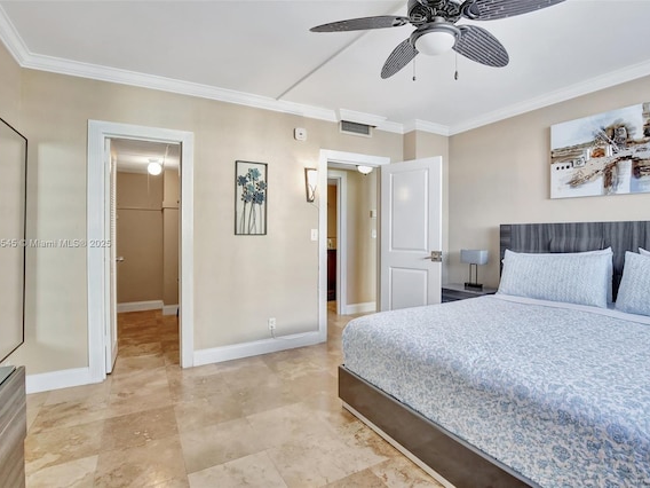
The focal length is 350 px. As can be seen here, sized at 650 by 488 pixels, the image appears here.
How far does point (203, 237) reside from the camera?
3218 mm

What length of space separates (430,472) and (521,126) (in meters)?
3.33

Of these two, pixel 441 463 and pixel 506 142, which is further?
pixel 506 142

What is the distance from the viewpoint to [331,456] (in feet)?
6.14

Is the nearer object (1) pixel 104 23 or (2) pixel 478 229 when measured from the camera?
(1) pixel 104 23

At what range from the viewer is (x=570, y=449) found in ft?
3.78

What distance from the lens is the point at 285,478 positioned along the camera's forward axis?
5.62ft

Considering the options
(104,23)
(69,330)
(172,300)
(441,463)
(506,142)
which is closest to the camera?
(441,463)

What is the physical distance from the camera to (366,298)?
5435 mm

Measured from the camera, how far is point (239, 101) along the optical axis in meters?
3.35

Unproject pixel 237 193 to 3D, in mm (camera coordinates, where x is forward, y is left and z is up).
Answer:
(3360, 841, 490)

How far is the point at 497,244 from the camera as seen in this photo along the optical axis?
3.82 meters

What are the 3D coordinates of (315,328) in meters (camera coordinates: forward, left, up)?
(3.82, 0.11, -0.92)

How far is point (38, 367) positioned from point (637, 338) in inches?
155

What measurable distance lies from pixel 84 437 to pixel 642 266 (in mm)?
3703

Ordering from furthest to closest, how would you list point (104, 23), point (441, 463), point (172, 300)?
point (172, 300), point (104, 23), point (441, 463)

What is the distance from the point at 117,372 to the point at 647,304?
13.2ft

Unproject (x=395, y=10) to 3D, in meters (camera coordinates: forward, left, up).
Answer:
(2.10, -0.43, 1.41)

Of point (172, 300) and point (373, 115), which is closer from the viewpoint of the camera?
point (373, 115)

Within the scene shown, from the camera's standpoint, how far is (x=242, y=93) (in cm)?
331

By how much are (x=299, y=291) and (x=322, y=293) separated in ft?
0.89

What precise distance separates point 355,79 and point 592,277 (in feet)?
7.98

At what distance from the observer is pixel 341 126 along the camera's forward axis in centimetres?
388
